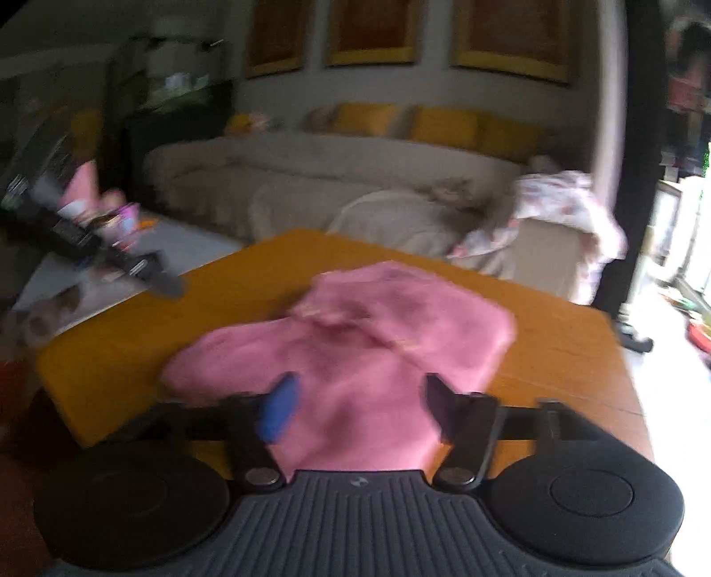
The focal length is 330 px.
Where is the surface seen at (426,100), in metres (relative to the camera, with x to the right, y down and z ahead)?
(0.394, -1.185, 1.669)

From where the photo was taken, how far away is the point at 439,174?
1.580 m

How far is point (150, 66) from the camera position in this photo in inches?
78.31

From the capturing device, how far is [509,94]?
140.1 cm

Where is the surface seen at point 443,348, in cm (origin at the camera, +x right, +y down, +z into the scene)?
(6.9, 3.7, 26.7)

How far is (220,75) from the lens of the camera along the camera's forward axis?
2366mm

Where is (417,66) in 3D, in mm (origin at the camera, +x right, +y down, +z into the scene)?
(348, -1415, 1614)

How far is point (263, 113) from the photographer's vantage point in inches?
90.55

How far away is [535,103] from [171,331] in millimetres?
1860

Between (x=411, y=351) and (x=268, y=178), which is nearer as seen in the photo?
(x=411, y=351)

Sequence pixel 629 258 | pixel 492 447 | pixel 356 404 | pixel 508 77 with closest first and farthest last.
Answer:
pixel 492 447
pixel 356 404
pixel 629 258
pixel 508 77

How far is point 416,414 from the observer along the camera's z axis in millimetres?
192

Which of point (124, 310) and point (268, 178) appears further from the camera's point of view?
point (268, 178)

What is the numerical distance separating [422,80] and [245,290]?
1.867 metres

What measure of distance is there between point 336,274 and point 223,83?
9.847 ft

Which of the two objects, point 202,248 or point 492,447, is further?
point 202,248

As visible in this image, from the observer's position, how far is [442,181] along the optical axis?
4.762 ft

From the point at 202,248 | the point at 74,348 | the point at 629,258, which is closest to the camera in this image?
the point at 74,348

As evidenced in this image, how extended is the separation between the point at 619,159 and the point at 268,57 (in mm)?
2566

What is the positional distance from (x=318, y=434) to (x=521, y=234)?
908 millimetres

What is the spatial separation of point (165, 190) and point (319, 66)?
4.524ft

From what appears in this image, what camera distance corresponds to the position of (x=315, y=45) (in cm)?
187.8

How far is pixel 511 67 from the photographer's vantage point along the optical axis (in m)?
1.317
